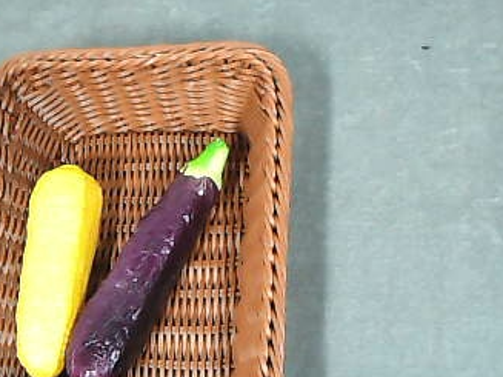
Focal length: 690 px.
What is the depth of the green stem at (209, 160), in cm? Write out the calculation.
Physical size ≈ 2.7 cm
Opposite edges: (202, 178), (219, 138)
Size in the image = sqrt((219 - 202)^2 + (178 - 138)^2) = 43 px
Depth = focal length * physical size / size in the image = 690 * 2.7 / 43 = 43.3 cm
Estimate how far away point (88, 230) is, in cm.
42.2
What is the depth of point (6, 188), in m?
0.43
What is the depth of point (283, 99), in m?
0.40
